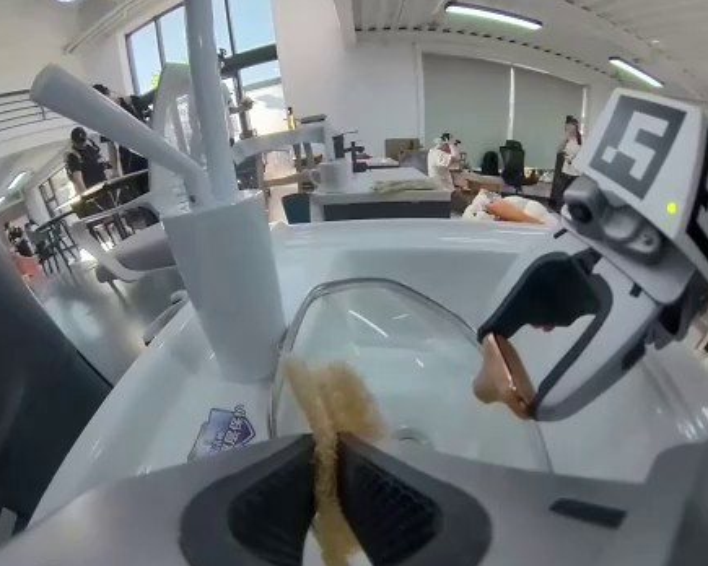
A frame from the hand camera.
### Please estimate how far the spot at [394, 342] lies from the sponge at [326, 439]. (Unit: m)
0.297 m

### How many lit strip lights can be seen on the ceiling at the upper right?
There are two lit strip lights on the ceiling there.

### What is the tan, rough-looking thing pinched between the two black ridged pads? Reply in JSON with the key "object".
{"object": "sponge"}

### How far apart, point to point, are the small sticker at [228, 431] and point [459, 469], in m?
0.121 m

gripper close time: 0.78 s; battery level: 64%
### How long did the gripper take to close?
The gripper took 0.78 s to close.

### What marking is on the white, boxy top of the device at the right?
It has a black square with a white blocky shape inside it, like a printed tracking marker.

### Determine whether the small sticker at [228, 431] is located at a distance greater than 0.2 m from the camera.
No

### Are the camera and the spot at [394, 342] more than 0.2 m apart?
Yes

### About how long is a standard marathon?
A standard marathon is about 42.2 kilometres, or 26.2 miles, long.

